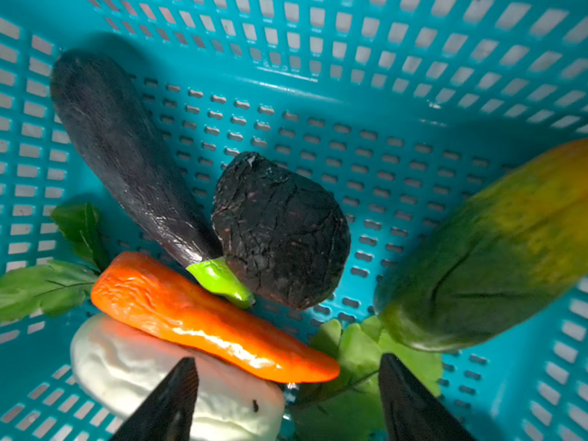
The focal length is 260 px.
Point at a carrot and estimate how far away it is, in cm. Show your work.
Position in the image: (143, 294)
Edge pixels: (103, 272), (303, 382)
Span in the image = sqrt((303 - 103)**2 + (382 - 272)**2) = 228 px
True span ~ 12.2 cm
Depth = focal length * true span / span in the image = 260 * 12.2 / 228 = 13.9 cm
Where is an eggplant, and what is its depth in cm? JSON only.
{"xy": [117, 140], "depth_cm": 13.1}
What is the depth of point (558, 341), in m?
0.129
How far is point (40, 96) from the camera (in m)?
0.144
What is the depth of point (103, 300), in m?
0.139
